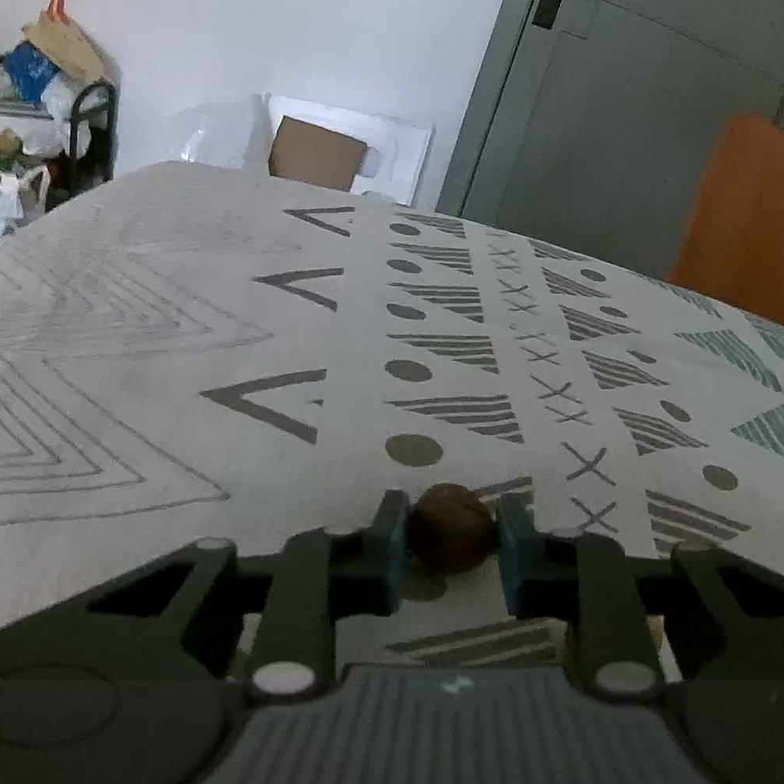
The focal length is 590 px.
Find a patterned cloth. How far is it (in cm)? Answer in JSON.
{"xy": [194, 353], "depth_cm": 20.6}
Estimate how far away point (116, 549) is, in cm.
13.1
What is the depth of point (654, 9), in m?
1.285
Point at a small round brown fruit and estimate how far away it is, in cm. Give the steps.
Position in the image: (451, 523)
Edge pixels: (419, 500), (482, 562)
Size in the image = √((482 − 419)² + (562 − 500)²) = 88 px
Actual size ≈ 2.1 cm
Distance = focal length × actual size ÷ size in the image = 590 × 2.1 ÷ 88 = 14.1 cm
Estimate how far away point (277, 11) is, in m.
1.283
